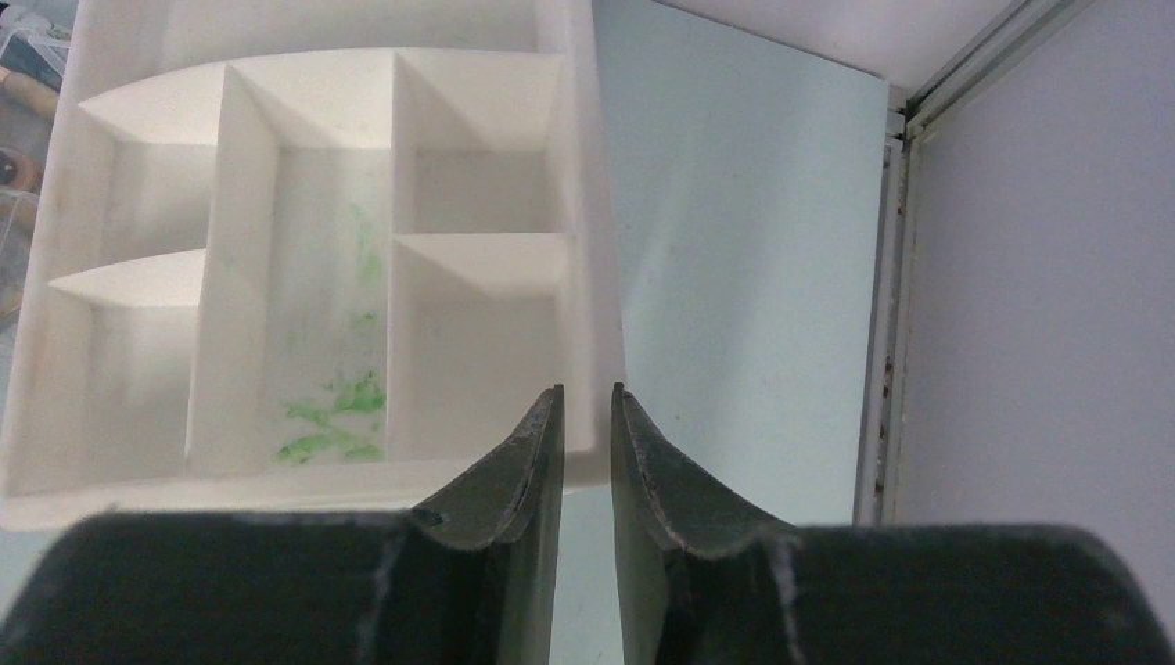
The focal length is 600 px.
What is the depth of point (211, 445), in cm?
17.0
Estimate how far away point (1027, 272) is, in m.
0.432
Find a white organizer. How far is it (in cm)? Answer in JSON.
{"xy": [320, 290], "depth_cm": 21.5}
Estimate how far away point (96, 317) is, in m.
0.197
